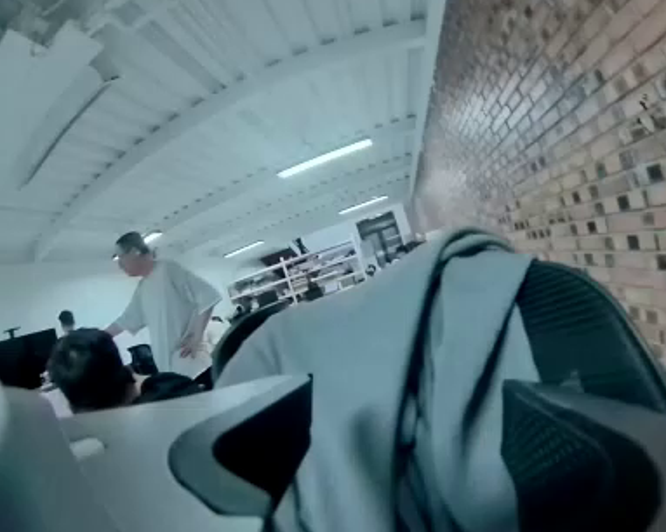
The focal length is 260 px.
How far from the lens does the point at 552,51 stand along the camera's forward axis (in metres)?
0.504

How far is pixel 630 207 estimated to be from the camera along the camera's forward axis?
0.460 m

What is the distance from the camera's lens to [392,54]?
1.871 m

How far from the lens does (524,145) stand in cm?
96.6

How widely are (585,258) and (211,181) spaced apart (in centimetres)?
354.1

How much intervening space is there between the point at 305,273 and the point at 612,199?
4.198 meters

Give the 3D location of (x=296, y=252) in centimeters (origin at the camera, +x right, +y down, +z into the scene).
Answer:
(-62.9, -22.0, 459.7)

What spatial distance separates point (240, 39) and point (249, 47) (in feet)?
0.353

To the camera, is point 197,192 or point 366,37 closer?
point 366,37

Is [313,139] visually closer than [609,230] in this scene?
No

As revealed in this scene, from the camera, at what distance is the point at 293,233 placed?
4.549 meters

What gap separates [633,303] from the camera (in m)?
0.553

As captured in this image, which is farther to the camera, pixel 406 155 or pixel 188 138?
pixel 406 155

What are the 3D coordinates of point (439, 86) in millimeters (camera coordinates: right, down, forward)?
(806, -1513, 1767)

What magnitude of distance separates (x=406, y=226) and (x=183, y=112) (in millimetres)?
3423

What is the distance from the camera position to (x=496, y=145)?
4.133 feet

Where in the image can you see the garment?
(386, 400)

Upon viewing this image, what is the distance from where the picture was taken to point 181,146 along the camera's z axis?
2.331 metres
